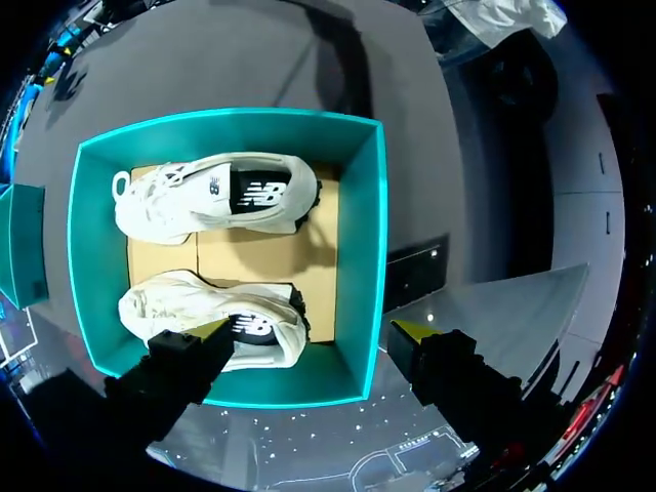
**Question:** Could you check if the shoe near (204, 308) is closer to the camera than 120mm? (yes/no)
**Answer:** no

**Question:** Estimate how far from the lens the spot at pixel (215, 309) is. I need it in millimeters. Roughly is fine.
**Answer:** 208mm or so.

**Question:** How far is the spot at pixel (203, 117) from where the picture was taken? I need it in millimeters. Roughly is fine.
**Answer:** Looks like 152mm.

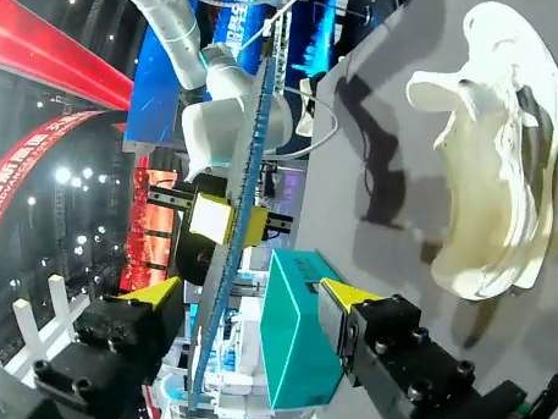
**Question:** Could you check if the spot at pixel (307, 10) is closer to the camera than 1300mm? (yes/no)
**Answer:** no

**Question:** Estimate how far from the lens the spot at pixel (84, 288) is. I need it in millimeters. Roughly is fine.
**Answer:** 4976mm or so.

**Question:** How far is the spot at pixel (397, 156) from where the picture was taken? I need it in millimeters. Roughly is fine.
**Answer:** Looks like 428mm.

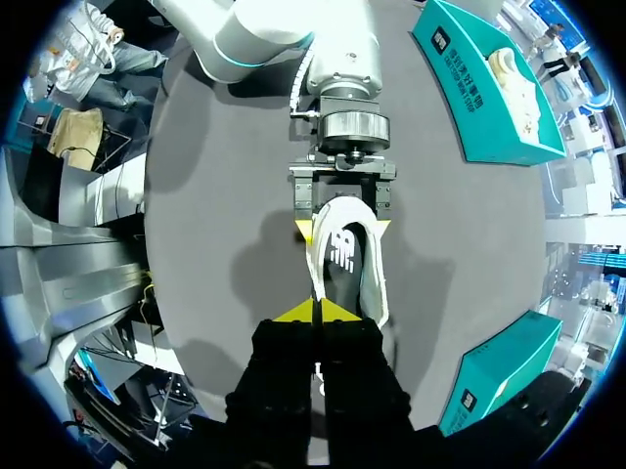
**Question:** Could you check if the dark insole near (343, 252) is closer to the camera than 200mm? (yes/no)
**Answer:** no

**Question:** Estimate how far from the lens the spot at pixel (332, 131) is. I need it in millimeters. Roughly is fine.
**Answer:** 169mm or so.

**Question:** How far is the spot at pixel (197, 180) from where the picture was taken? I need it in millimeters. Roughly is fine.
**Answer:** Looks like 298mm.

